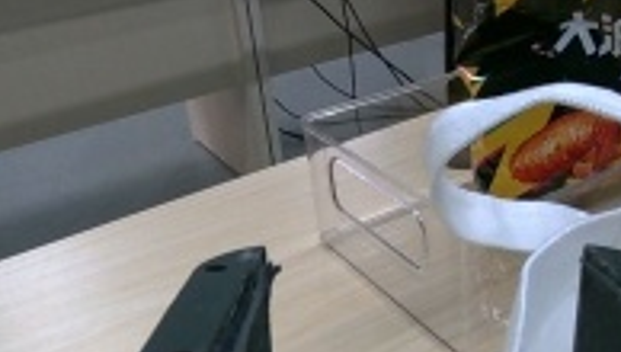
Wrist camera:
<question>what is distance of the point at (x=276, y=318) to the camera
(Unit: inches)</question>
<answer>14.0 inches</answer>
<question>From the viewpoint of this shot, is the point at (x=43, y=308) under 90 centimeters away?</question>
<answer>yes</answer>
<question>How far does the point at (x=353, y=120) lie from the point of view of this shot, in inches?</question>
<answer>16.0 inches</answer>
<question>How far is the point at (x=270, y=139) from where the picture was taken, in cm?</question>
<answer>178.9 centimeters</answer>
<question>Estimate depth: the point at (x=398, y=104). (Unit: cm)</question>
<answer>42.6 centimeters</answer>
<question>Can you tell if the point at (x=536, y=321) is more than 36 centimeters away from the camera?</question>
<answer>no</answer>
